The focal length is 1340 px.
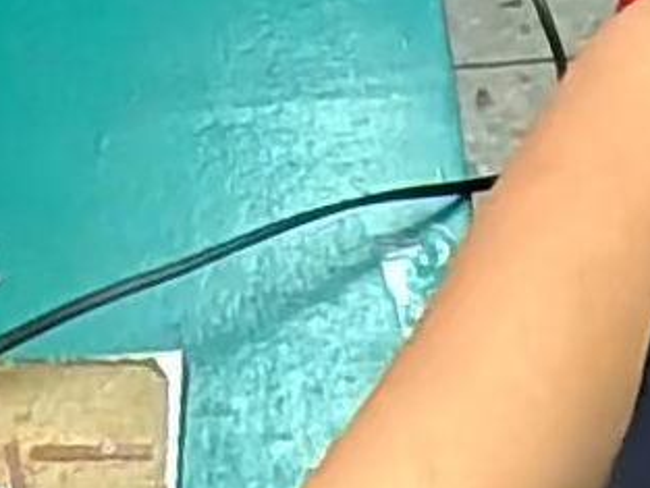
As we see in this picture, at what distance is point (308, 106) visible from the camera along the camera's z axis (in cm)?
43.1

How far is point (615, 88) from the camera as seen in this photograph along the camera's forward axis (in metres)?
0.313

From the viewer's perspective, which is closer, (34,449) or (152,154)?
(34,449)

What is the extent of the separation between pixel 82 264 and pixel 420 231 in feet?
0.328

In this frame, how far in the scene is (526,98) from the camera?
1475 mm

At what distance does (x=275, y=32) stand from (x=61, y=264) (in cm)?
11.1

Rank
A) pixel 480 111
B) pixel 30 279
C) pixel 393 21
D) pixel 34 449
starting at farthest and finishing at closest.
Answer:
pixel 480 111
pixel 393 21
pixel 30 279
pixel 34 449

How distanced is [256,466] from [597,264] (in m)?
0.121

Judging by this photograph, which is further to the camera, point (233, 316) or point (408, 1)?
point (408, 1)

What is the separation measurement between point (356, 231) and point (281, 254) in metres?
0.023

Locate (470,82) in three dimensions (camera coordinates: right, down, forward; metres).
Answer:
(0.161, -0.180, 1.473)

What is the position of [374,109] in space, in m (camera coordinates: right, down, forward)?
(0.016, -0.043, 0.426)

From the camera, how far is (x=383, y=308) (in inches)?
15.13

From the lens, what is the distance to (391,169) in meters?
0.412

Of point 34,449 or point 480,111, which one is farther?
point 480,111

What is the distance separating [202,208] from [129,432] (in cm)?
8.1

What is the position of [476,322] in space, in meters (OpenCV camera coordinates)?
(0.031, 0.016, 0.277)

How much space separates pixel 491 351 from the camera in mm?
267

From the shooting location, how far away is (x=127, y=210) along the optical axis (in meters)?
0.410

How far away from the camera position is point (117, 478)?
1.139 feet

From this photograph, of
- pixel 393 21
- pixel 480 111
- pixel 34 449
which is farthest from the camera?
pixel 480 111

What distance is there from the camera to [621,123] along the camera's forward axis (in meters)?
0.306

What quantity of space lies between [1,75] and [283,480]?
7.07 inches
